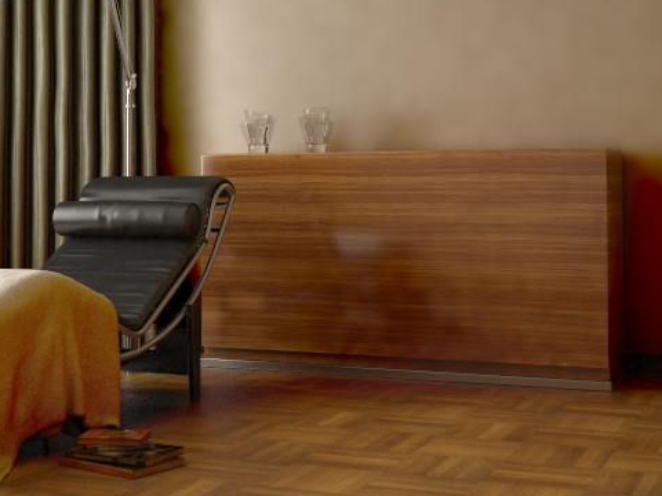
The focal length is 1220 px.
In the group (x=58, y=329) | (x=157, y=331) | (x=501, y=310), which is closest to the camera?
(x=58, y=329)

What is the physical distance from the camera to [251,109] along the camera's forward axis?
5.51m

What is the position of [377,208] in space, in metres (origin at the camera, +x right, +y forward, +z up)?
(0.18, 4.85, 0.16)

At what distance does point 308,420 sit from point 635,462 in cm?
106

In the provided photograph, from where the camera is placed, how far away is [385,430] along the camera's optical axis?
382 cm

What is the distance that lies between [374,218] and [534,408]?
105cm

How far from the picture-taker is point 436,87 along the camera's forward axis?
17.1ft

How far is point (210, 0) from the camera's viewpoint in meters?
5.56

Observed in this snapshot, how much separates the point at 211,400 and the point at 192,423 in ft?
1.43

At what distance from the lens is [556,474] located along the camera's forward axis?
3251mm

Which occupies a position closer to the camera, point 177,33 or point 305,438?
point 305,438

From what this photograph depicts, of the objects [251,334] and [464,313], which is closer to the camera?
[464,313]

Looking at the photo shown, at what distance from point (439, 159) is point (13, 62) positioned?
194 centimetres

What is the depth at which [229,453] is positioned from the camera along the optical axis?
3.47 meters

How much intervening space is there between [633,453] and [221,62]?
284cm

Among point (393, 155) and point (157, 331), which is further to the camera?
point (157, 331)

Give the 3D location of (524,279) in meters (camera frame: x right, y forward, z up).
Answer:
(0.73, 4.66, -0.11)

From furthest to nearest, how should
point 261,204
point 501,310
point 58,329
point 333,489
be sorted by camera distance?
point 261,204
point 501,310
point 58,329
point 333,489

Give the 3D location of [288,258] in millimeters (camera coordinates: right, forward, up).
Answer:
(-173, 4997, -40)

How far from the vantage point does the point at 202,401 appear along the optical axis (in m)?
4.32

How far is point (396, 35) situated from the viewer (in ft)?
17.2

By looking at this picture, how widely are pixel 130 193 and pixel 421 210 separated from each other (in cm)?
113

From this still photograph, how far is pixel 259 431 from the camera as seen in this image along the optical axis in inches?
149
